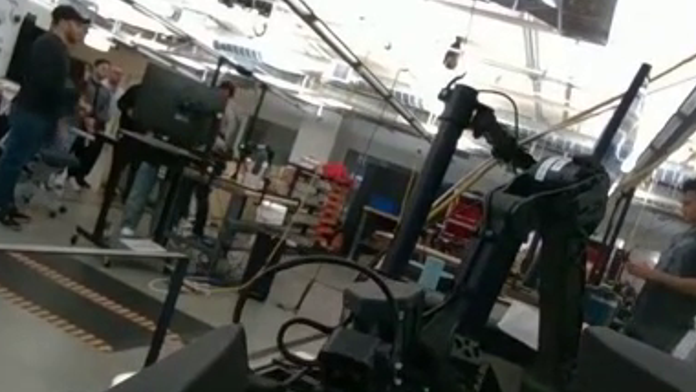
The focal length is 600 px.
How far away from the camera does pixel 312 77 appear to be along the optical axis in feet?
15.241

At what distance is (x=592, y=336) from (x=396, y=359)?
14.48 inches

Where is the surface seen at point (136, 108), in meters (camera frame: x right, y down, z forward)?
(-1.192, -0.484, 3.424)

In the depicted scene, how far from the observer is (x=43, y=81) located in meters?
3.393

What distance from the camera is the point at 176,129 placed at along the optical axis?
3.513 metres

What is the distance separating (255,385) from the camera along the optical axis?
17.36 inches

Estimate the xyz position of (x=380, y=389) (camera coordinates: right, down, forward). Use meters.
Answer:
(0.024, 0.144, 0.431)

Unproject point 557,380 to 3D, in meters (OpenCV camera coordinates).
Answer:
(0.239, 0.209, 0.652)

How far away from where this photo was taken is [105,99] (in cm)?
364.5

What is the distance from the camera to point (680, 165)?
4.039m

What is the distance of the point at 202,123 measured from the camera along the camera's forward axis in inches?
141.04

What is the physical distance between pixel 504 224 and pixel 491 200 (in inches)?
1.26

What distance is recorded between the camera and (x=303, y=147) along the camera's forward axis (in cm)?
463.9

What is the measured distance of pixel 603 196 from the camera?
603 millimetres

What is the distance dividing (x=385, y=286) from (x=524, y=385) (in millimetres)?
306
